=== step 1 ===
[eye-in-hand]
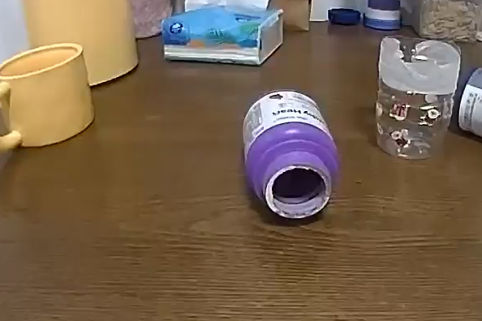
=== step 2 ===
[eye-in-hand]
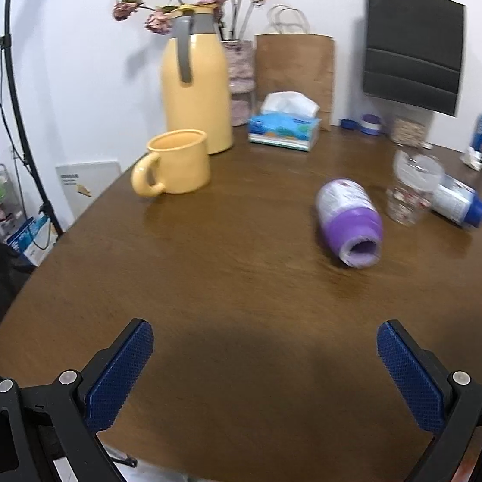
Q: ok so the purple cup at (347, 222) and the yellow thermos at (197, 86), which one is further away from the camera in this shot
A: the yellow thermos
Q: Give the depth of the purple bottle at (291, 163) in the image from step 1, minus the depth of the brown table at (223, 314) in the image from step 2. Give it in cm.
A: 6.8 cm
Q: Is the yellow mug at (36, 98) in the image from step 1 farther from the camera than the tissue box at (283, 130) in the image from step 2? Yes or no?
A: no
